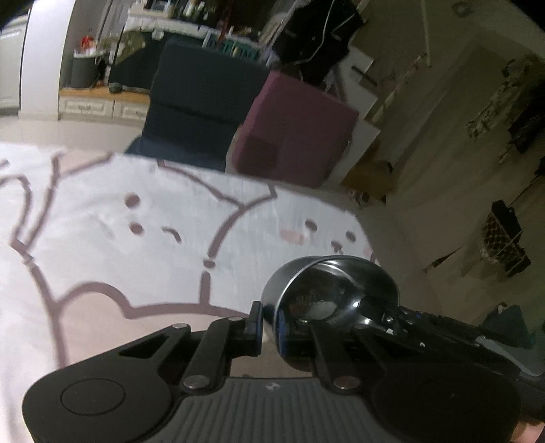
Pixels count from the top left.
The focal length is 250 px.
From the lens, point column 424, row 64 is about 5 feet away.
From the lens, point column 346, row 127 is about 6 feet away.
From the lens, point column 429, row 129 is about 7 feet away.
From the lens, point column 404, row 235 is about 8 feet away.
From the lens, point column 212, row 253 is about 1 foot away.
